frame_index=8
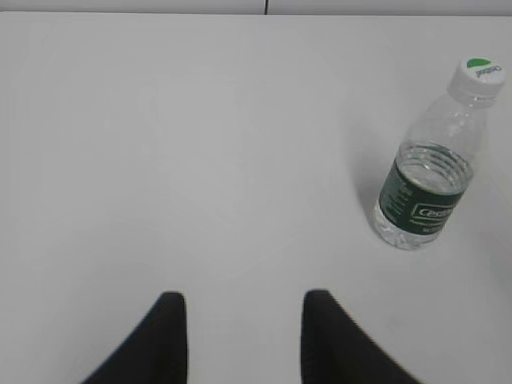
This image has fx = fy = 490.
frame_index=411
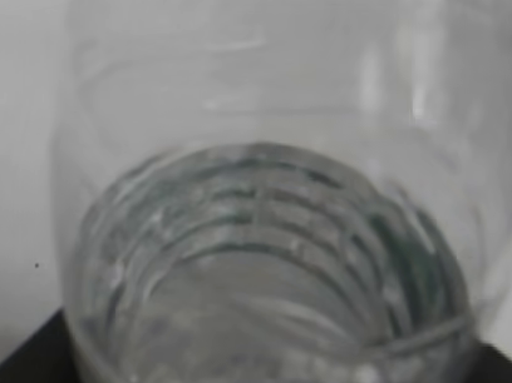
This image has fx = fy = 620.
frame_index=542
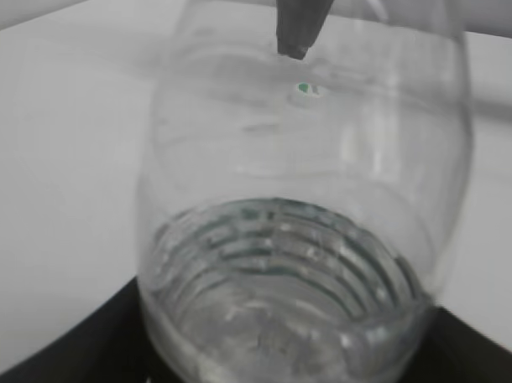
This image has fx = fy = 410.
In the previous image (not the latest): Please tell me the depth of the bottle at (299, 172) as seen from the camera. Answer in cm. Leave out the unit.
24.0
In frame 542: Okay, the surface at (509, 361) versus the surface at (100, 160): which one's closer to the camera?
surface at (509, 361)
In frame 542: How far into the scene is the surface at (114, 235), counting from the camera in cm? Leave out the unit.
22.3
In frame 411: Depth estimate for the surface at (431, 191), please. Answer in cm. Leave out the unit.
24.5
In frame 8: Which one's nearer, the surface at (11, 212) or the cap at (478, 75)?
cap at (478, 75)
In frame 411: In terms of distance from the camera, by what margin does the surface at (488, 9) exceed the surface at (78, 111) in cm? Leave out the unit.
9.9
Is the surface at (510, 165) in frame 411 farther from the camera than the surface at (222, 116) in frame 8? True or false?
False.
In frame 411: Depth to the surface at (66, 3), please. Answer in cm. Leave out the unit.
34.0
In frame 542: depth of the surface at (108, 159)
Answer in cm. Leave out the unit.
27.8
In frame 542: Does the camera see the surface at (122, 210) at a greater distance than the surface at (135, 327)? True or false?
True.
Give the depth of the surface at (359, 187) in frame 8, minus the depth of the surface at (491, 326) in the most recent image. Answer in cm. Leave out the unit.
31.2
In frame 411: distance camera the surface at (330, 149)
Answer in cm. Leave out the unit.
25.5
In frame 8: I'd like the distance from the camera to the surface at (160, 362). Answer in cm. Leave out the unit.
8.8
